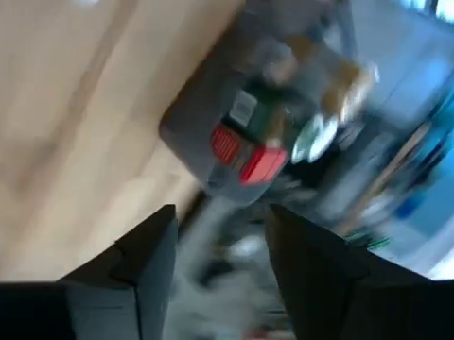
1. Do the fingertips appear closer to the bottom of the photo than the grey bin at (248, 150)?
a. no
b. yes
b
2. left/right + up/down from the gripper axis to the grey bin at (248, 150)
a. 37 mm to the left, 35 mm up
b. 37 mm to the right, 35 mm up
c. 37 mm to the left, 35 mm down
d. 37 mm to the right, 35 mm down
d
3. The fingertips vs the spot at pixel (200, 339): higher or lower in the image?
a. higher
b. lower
a
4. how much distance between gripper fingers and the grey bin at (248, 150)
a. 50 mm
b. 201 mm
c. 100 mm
b
